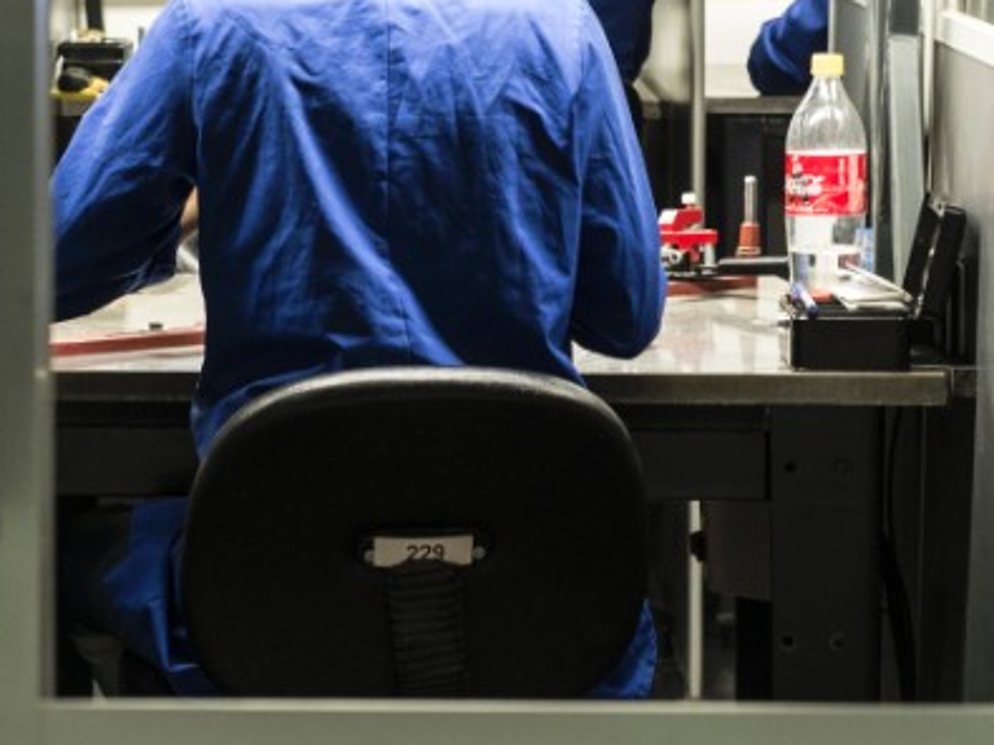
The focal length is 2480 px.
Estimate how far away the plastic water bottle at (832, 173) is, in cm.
309.4
